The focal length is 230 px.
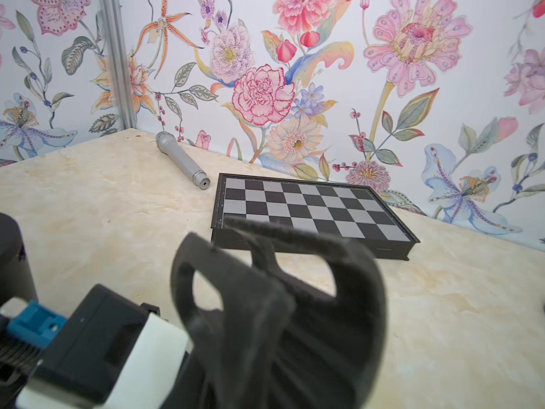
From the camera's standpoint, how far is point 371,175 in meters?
0.560

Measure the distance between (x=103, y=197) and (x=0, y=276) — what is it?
344mm

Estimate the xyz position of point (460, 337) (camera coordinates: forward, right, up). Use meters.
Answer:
(0.314, 0.227, -0.151)

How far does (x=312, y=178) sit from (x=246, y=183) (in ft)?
0.734

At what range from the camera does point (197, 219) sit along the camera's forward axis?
0.390 metres

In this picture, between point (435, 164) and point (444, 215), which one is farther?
point (444, 215)

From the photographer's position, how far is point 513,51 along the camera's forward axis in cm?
41.0

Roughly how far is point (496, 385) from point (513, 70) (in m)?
0.443

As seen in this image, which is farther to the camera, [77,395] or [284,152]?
[284,152]

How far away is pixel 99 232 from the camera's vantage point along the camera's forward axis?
32.9 cm

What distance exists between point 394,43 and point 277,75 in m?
0.225

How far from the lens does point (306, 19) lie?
0.451 m

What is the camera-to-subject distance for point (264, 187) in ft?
1.435

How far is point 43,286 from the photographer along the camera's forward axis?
0.820ft

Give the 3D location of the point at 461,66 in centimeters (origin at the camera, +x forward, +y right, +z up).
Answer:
(43.3, 32.7, 22.6)

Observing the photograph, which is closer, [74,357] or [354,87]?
[74,357]

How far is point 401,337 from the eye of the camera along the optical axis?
298mm

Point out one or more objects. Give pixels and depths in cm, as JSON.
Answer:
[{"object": "silver microphone", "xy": [180, 158], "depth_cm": 49.1}, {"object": "folded chessboard", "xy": [310, 208], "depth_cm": 41.0}]
